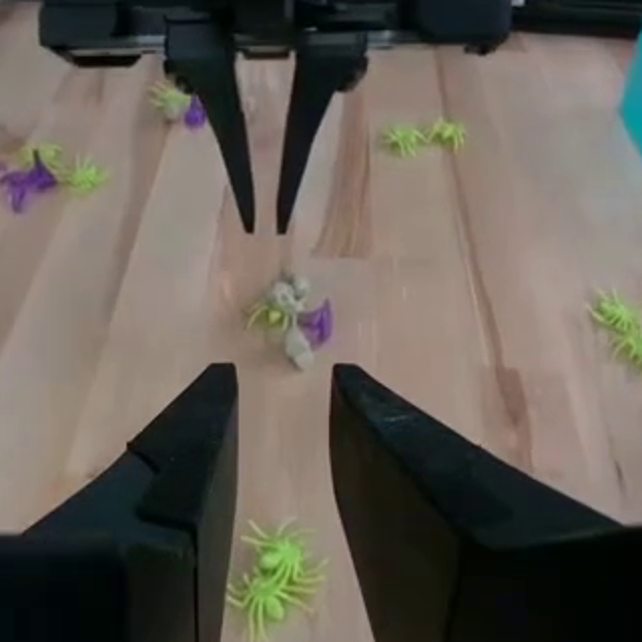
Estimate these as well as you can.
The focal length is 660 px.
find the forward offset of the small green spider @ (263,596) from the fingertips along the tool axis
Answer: Approx. 8.5 cm.
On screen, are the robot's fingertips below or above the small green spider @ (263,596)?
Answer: Above.
